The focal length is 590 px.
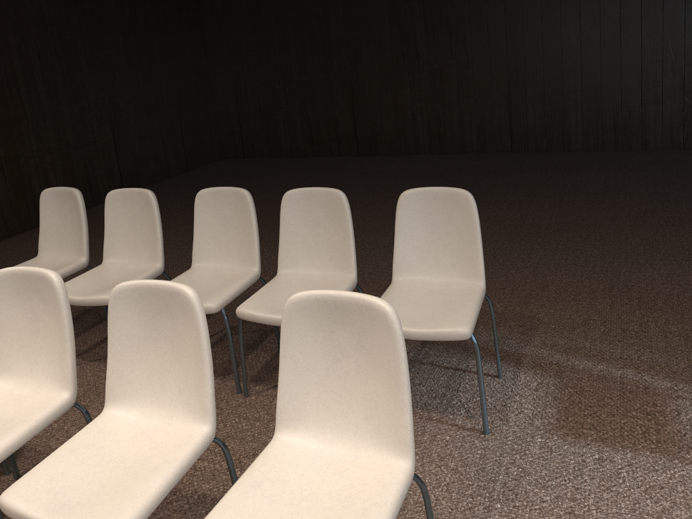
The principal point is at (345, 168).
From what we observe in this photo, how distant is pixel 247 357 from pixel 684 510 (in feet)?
6.73

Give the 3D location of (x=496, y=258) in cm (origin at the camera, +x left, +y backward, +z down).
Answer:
(-106, -417, 64)

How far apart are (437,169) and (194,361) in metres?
5.48

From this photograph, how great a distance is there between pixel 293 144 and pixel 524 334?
240 inches

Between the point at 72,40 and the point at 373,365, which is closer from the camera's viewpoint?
the point at 373,365

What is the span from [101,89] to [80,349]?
14.7 feet

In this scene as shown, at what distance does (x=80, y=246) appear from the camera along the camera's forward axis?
3616 millimetres

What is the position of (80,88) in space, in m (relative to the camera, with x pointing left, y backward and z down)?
(3.10, -6.93, -0.93)

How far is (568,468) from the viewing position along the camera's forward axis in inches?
84.4

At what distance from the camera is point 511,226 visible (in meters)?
4.82

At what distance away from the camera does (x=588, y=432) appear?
91.3 inches

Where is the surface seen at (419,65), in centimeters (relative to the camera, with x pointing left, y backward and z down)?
(-97, -781, -135)

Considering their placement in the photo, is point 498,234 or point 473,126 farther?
point 473,126

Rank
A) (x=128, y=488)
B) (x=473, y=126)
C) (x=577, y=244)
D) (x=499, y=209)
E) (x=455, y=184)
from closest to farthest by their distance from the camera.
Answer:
(x=128, y=488)
(x=577, y=244)
(x=499, y=209)
(x=455, y=184)
(x=473, y=126)

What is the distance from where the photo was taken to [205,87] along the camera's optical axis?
29.7ft

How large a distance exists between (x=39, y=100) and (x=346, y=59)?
3.85m

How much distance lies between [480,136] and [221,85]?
401 cm

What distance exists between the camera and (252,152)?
916cm

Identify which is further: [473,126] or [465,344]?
[473,126]

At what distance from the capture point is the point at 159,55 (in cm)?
815

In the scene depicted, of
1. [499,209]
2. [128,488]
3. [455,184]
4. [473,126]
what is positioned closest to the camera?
[128,488]

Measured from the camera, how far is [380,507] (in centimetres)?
144

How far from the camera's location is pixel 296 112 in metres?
8.69
